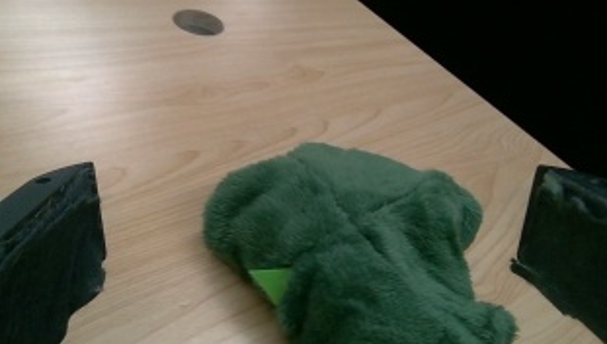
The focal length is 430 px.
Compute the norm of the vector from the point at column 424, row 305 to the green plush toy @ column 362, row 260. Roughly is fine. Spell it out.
Three centimetres

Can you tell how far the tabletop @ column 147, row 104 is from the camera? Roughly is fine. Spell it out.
Thirty centimetres

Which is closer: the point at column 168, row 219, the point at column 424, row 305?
The point at column 424, row 305

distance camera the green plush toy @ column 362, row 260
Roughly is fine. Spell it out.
Nineteen centimetres

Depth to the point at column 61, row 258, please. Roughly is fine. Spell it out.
Seven centimetres

